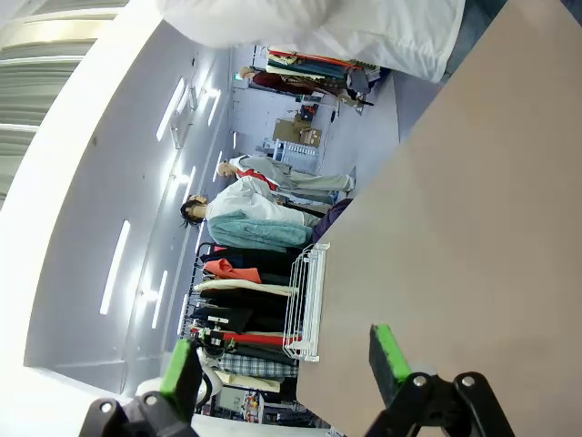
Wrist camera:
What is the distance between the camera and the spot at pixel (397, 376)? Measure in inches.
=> 4.0 inches.
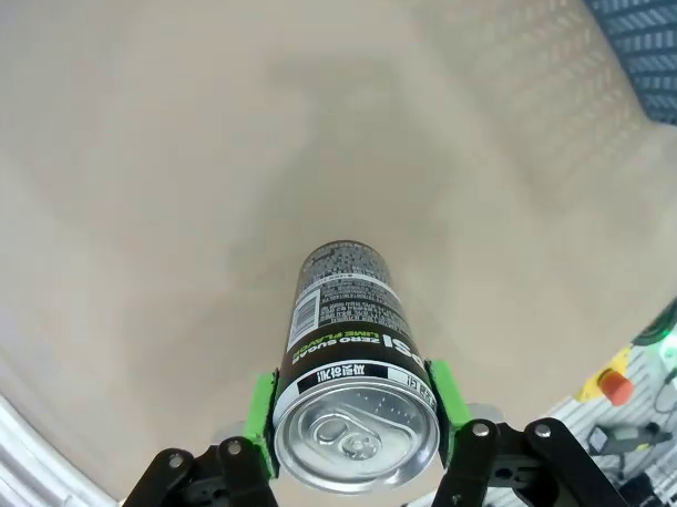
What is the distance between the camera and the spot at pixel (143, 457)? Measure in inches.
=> 12.1 inches.
